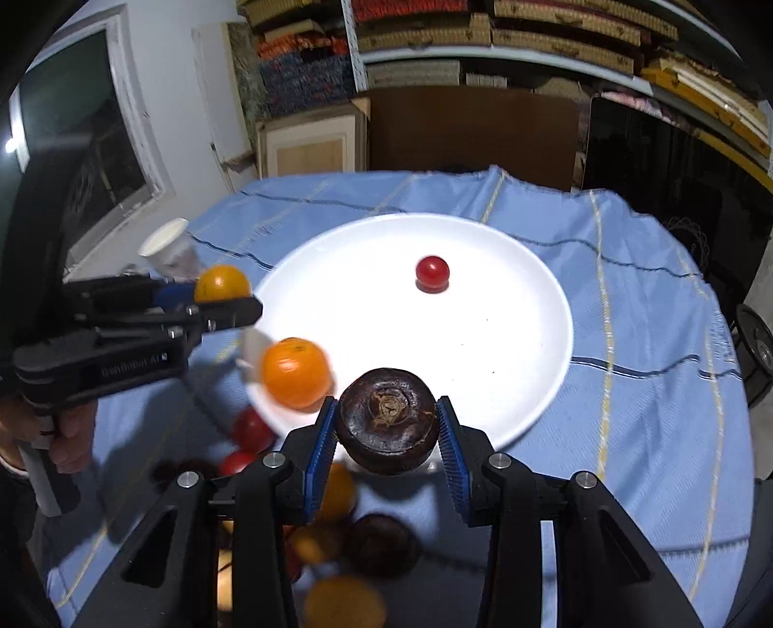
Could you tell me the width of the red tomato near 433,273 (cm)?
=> 2.8
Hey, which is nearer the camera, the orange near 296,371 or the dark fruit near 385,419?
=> dark fruit
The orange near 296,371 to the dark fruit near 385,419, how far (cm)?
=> 8.2
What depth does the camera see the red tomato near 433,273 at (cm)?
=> 24.7
